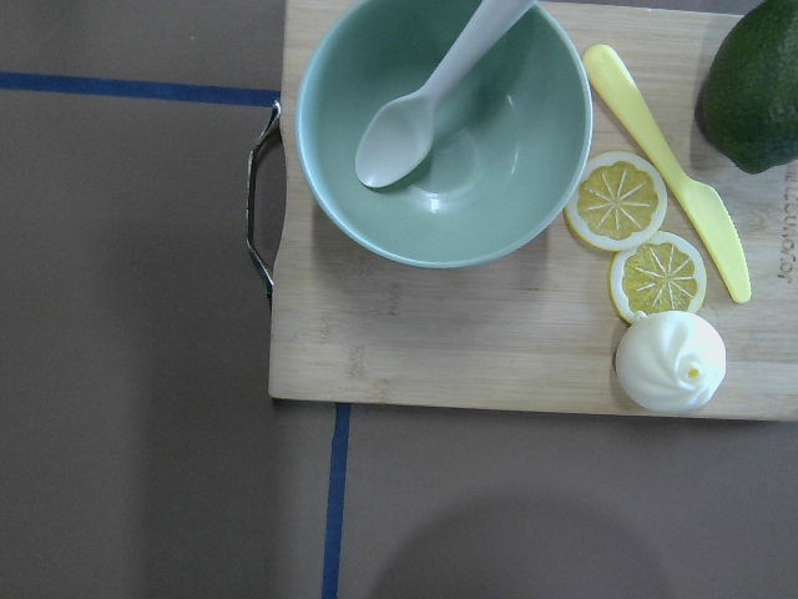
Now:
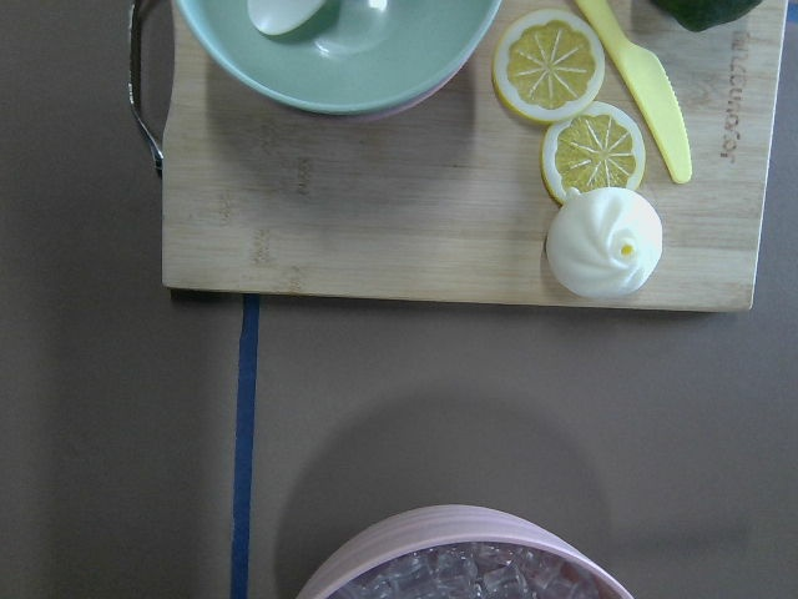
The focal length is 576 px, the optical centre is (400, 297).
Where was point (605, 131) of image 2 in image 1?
[668, 257]
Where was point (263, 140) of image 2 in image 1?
[360, 268]
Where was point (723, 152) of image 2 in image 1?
[780, 274]
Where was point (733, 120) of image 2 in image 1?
[789, 244]
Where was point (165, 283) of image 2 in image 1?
[270, 394]
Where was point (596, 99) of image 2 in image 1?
[660, 229]
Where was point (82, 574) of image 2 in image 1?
out of view
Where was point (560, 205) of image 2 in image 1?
[628, 324]
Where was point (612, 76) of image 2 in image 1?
[674, 208]
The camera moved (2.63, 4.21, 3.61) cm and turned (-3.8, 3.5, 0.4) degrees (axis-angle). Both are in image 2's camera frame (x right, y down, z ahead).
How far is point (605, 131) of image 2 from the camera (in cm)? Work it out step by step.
Match in image 1: (668, 257)
Lens distortion: small
With the camera's turn undone = (668, 257) rotated by (3.8, -3.5, -0.4) degrees = (628, 218)
Disparity in y = 218 − 131 = 87 px
Pixels from centre = 218 − 297 = -79 px
Depth = (focal length × move down − pixels from centre × move ahead) ÷ disparity = (576 × 4.21 − (-79) × 3.61) ÷ 87 = (2424.96 − (-285.19)) ÷ 87 = 2710.15 ÷ 87 = 31.2 cm
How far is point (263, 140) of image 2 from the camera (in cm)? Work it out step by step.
Match in image 1: (360, 268)
Lens distortion: small
With the camera's turn undone = (360, 268) rotated by (3.8, -3.5, -0.4) degrees = (324, 230)
Disparity in y = 230 − 140 = 90 px
Pixels from centre = 230 − 297 = -67 px
Depth = (focal length × move down − pixels from centre × move ahead) ÷ disparity = (576 × 4.21 − (-67) × 3.61) ÷ 90 = (2424.96 − (-241.87)) ÷ 90 = 2666.83 ÷ 90 = 29.6 cm
